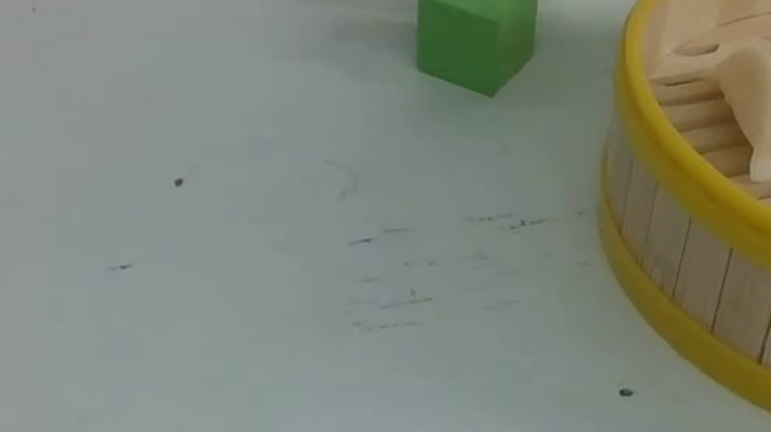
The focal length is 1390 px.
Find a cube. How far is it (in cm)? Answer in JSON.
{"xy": [477, 2], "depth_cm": 52.5}
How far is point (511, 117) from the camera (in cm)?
53.0
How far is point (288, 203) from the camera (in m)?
0.482
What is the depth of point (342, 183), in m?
0.493
